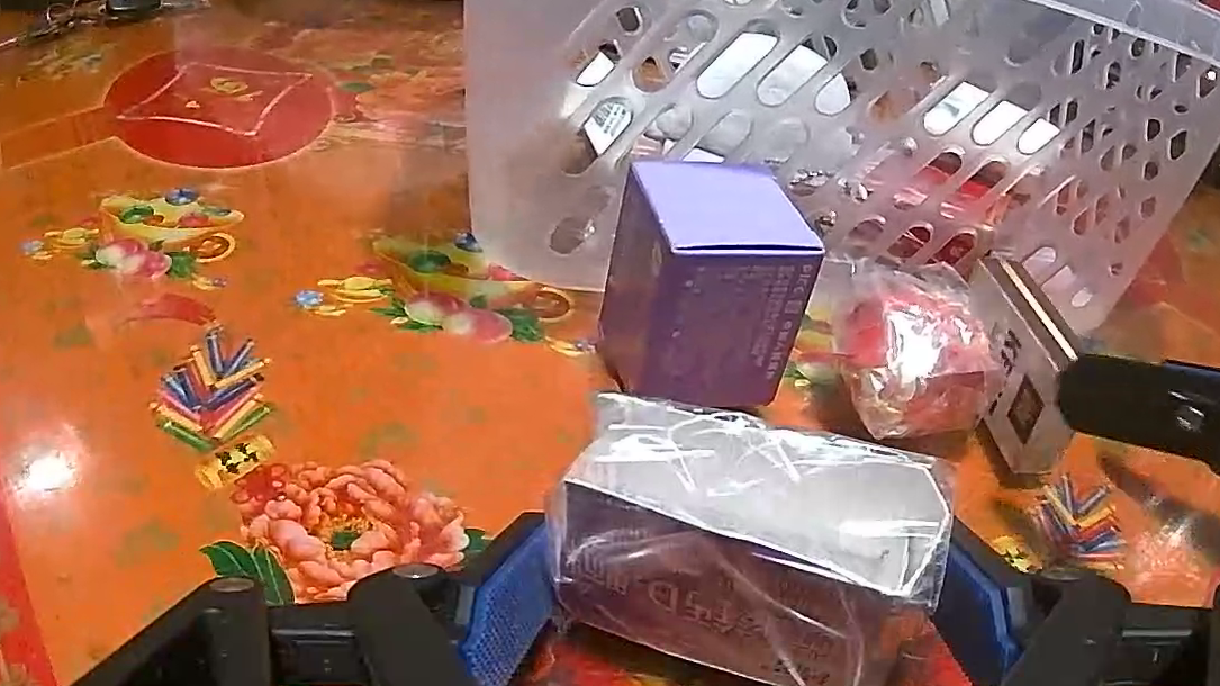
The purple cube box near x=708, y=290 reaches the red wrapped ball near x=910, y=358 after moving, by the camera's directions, 2in right, 1in down and 1in forward.
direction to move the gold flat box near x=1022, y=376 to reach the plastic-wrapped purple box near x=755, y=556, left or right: left
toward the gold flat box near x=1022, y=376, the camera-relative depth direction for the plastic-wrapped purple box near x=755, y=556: farther
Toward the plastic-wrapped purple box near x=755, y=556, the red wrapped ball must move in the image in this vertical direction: down.
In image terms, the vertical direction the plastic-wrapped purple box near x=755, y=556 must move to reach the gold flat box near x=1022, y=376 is up.
